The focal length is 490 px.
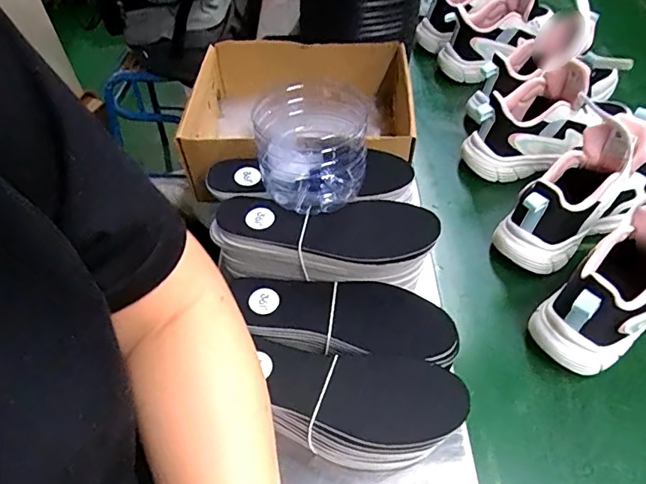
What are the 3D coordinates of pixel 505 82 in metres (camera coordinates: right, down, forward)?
(0.252, -0.220, 0.672)

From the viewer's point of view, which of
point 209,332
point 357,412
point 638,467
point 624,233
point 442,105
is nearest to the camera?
point 209,332

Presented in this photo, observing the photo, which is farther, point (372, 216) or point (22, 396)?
point (372, 216)

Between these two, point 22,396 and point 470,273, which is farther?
point 470,273

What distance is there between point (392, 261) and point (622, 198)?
0.299 metres

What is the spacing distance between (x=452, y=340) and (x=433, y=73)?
1.730 feet

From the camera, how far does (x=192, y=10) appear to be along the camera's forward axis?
118.6 cm

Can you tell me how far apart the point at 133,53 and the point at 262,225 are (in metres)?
0.966

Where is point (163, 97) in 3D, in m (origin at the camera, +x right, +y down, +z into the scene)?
(-0.402, -0.364, 1.224)

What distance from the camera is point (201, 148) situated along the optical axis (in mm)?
521

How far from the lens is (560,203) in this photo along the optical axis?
0.491 metres

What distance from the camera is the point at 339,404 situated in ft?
1.253

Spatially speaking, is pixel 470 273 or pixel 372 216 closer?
pixel 372 216

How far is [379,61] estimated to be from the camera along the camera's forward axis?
0.676 m

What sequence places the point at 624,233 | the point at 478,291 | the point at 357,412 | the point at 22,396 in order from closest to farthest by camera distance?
the point at 22,396 → the point at 357,412 → the point at 624,233 → the point at 478,291

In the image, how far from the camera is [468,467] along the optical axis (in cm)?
39.7

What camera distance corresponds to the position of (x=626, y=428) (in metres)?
0.435

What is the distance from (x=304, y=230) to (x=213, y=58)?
0.338 meters

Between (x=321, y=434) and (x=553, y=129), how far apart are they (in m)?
0.469

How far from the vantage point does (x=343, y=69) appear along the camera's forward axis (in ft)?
2.245

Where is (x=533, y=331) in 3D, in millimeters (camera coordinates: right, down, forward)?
(211, 90, 488)

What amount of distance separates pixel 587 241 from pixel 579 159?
0.366 feet

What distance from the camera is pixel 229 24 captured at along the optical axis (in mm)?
1252
